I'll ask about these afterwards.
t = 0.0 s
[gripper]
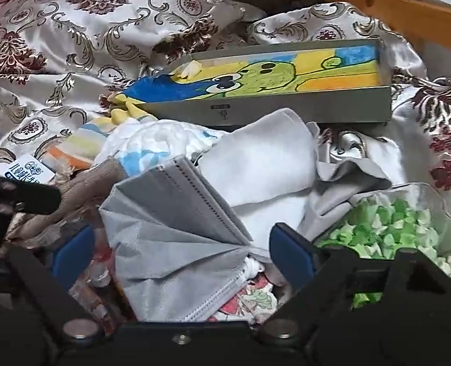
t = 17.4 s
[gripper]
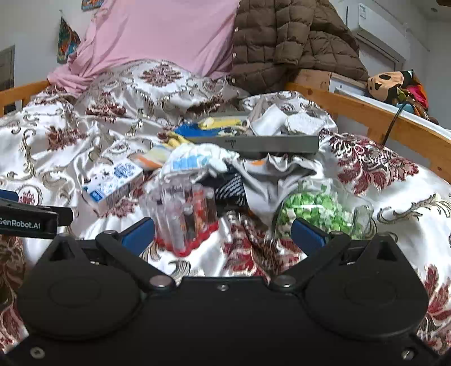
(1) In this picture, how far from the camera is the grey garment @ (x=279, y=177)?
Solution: 0.331 metres
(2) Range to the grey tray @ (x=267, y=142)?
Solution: 0.457 metres
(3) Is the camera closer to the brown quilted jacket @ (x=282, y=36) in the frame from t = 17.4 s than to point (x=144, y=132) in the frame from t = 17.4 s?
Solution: no
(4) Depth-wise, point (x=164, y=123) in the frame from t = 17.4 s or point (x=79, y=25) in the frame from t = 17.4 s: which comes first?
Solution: point (x=164, y=123) in the frame from t = 17.4 s
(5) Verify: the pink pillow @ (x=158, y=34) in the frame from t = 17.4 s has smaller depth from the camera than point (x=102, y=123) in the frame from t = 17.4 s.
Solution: no
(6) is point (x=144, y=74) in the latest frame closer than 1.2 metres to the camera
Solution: yes
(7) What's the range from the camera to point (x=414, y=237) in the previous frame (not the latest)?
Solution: 0.207 metres
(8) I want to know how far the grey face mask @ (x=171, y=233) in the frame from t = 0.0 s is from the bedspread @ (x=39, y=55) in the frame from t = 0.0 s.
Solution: 0.572 metres
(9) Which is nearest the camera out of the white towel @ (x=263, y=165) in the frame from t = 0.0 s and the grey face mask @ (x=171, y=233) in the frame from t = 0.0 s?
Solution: the grey face mask
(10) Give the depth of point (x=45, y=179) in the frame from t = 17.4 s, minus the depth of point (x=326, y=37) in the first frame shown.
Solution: -0.250 metres
